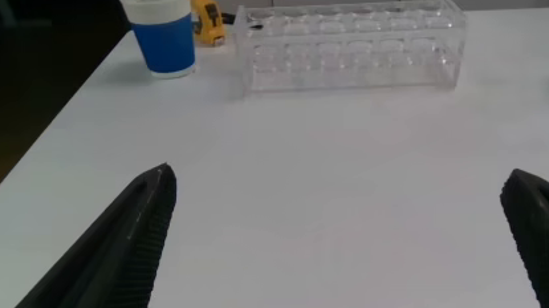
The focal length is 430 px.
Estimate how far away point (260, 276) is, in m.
0.279
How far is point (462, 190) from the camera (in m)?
0.334
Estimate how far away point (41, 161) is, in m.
0.393
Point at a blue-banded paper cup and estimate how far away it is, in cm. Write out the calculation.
Pixel: (157, 13)
Opposite edges: (133, 32), (192, 28)
Apparent size = √((192 − 133)² + (32 − 28)²) = 59 px
Actual size ≈ 6.4 cm
Distance from the camera = focal length × actual size / apparent size = 430 × 6.4 / 59 = 46.6 cm
